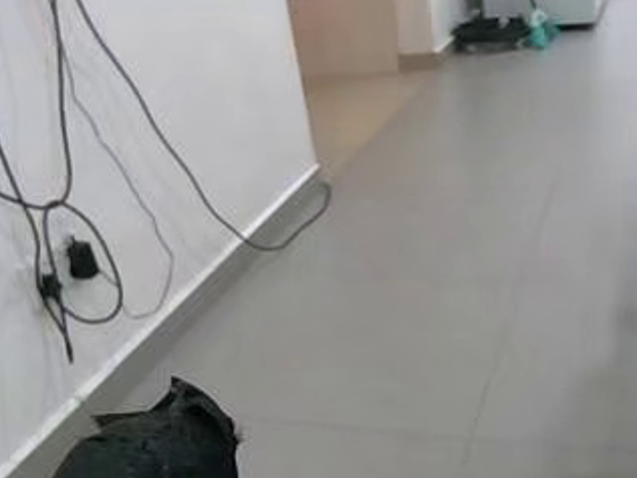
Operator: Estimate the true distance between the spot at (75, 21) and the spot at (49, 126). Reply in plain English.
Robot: Measured point to point, the spot at (75, 21) and the spot at (49, 126) are 0.181 metres apart.
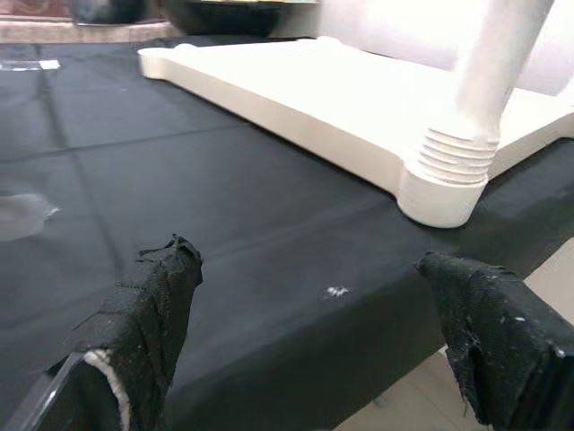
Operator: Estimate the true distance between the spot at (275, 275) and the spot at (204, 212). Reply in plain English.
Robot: Measured point to point, the spot at (275, 275) and the spot at (204, 212) are 0.086 metres apart.
